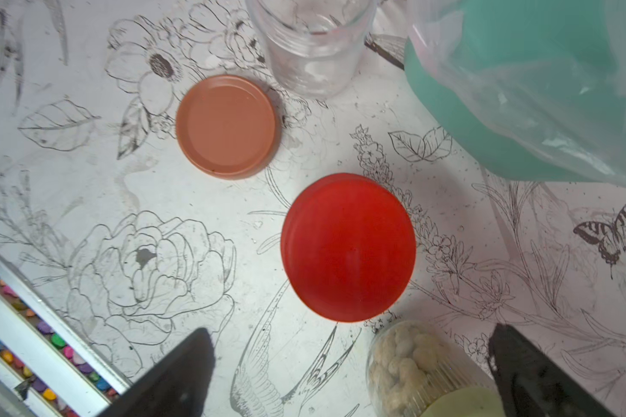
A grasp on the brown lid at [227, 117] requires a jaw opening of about 8.0 cm.
